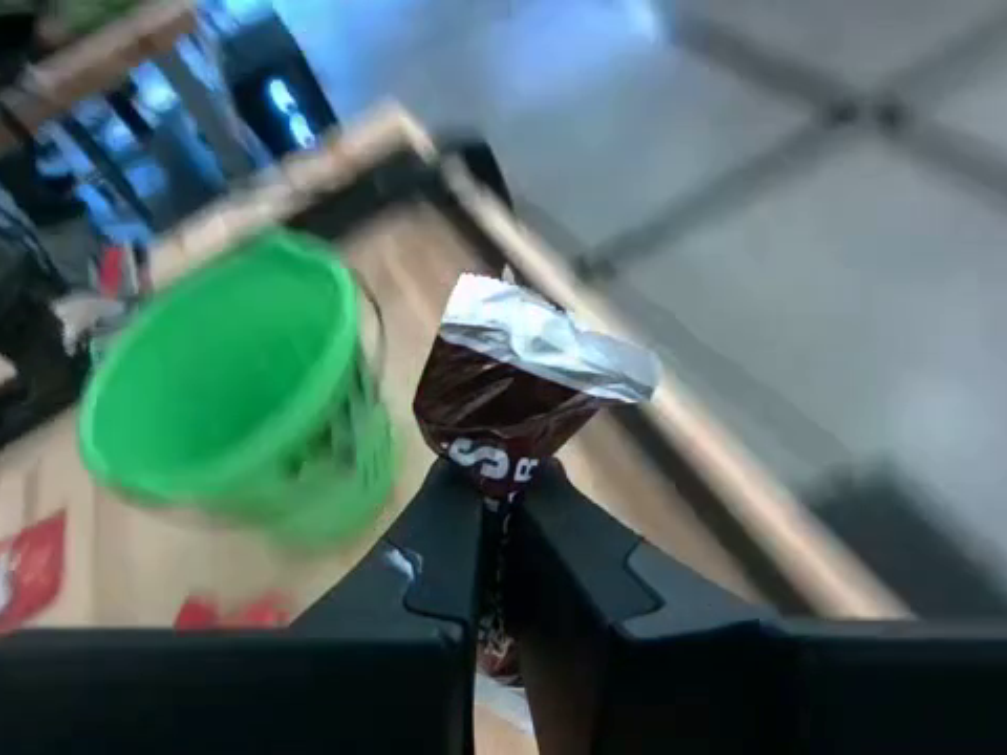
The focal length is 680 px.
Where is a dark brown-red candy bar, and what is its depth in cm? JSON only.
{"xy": [521, 374], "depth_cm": 8.9}
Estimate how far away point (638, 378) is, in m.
0.088
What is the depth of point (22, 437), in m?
0.615
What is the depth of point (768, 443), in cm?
124.4
